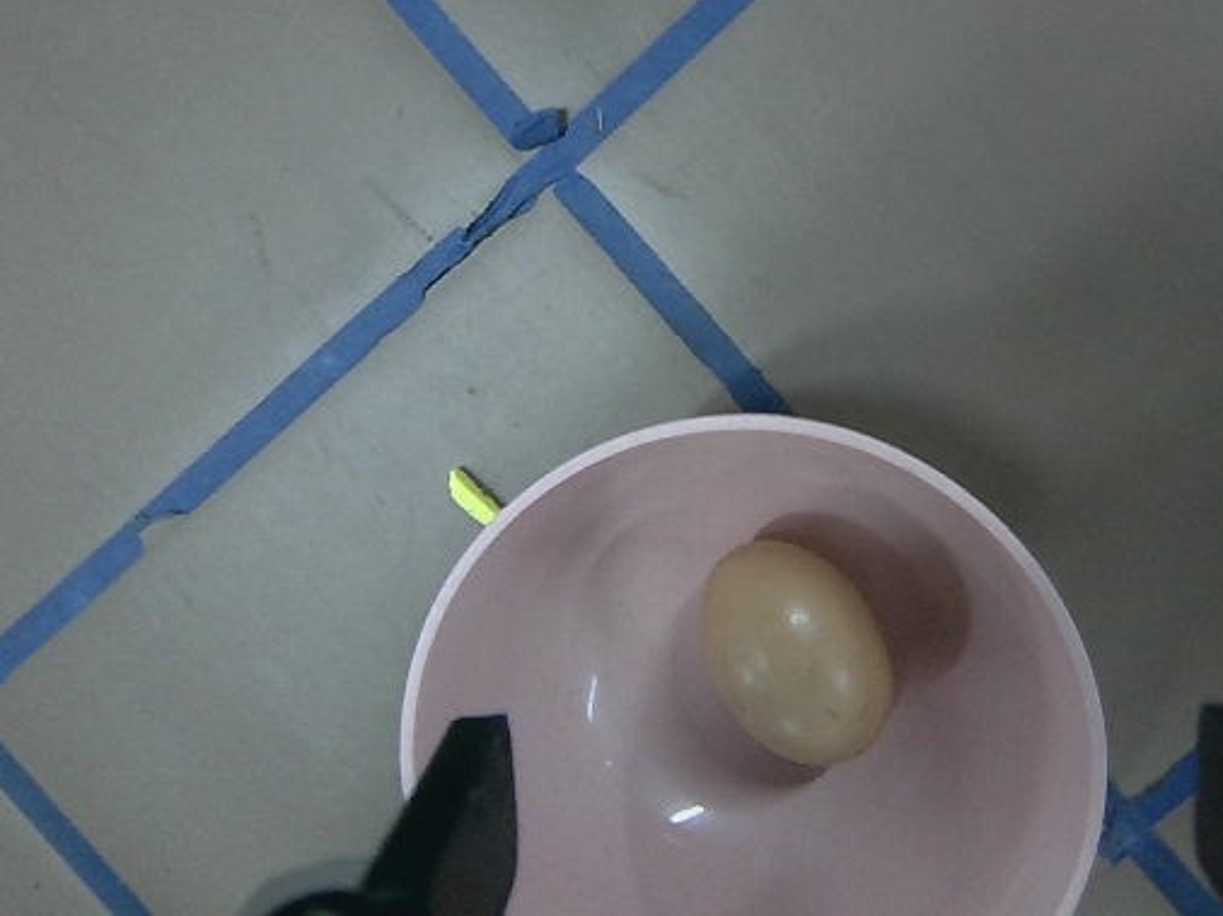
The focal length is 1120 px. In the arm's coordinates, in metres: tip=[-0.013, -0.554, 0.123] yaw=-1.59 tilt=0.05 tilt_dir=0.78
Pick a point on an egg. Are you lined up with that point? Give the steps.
Egg: at (793, 651)
Going straight down, the gripper lands at: (828, 541)
Error right in the picture: about -0.009 m
Error up in the picture: about -0.020 m
Picture right, in the arm's axes = (cos(yaw), sin(yaw)) = (cos(-1.59), sin(-1.59)) = (-0.019, -1.000)
Picture up, in the arm's axes = (-sin(yaw), cos(yaw)) = (1.000, -0.019)
Move = error right * picture right + error up * picture up = -0.009 * (-0.019, -1.000) + (-0.020) * (1.000, -0.019) = (-0.020, 0.009) m
Target = tip + move = (-0.013, -0.554) + (-0.020, 0.009) = (-0.033, -0.545) m
Length of the move = sqrt((-0.020)^2 + 0.009^2) = 0.022 m
Lined up (within 0.02 m)? 0.022 >= 0.02, so no
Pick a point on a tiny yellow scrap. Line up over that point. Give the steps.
Tiny yellow scrap: at (467, 491)
Going straight down, the gripper lands at: (828, 541)
Error right in the picture: about -0.093 m
Error up in the picture: about 0.009 m
Picture right, in the arm's axes = (cos(yaw), sin(yaw)) = (cos(-1.59), sin(-1.59)) = (-0.019, -1.000)
Picture up, in the arm's axes = (-sin(yaw), cos(yaw)) = (1.000, -0.019)
Move = error right * picture right + error up * picture up = -0.093 * (-0.019, -1.000) + 0.009 * (1.000, -0.019) = (0.011, 0.093) m
Target = tip + move = (-0.013, -0.554) + (0.011, 0.093) = (-0.002, -0.461) m
Length of the move = sqrt(0.011^2 + 0.093^2) = 0.094 m
Already lined up (within 0.02 m)? 0.094 >= 0.02, so no
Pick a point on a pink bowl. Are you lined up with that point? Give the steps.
Pink bowl: at (653, 813)
Going straight down, the gripper lands at: (828, 541)
Error right in the picture: about -0.045 m
Error up in the picture: about -0.071 m
Picture right, in the arm's axes = (cos(yaw), sin(yaw)) = (cos(-1.59), sin(-1.59)) = (-0.019, -1.000)
Picture up, in the arm's axes = (-sin(yaw), cos(yaw)) = (1.000, -0.019)
Move = error right * picture right + error up * picture up = -0.045 * (-0.019, -1.000) + (-0.071) * (1.000, -0.019) = (-0.070, 0.046) m
Target = tip + move = (-0.013, -0.554) + (-0.070, 0.046) = (-0.083, -0.508) m
Length of the move = sqrt((-0.070)^2 + 0.046^2) = 0.084 m
Lined up (within 0.02 m)? 0.084 >= 0.02, so no
